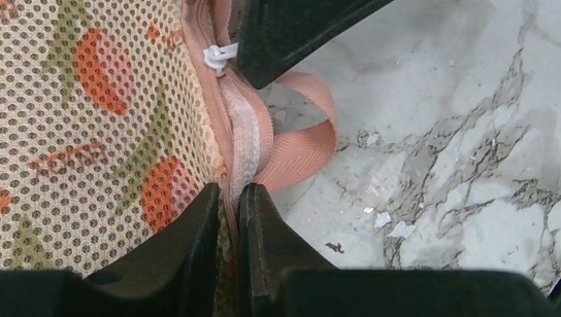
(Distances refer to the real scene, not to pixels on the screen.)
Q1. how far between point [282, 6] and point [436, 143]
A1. 12.2 cm.

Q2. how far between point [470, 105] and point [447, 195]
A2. 4.8 cm.

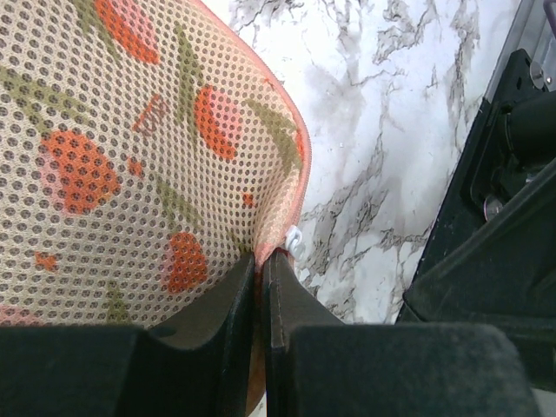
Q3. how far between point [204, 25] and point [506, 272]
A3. 14.0 cm.

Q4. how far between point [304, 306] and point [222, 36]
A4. 11.6 cm.

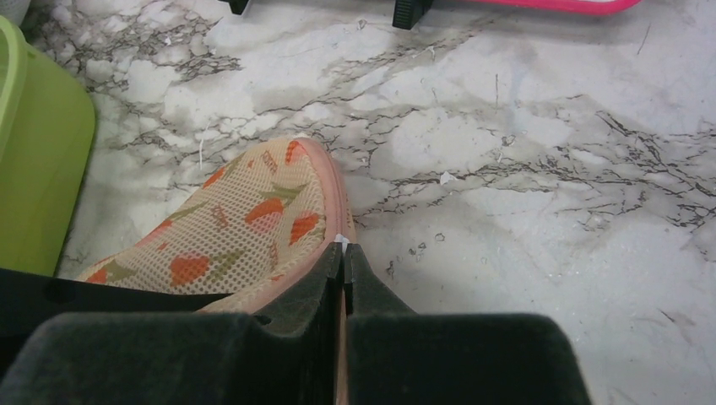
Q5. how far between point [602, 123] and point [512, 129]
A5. 4.8 cm.

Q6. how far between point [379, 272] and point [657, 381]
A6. 15.1 cm.

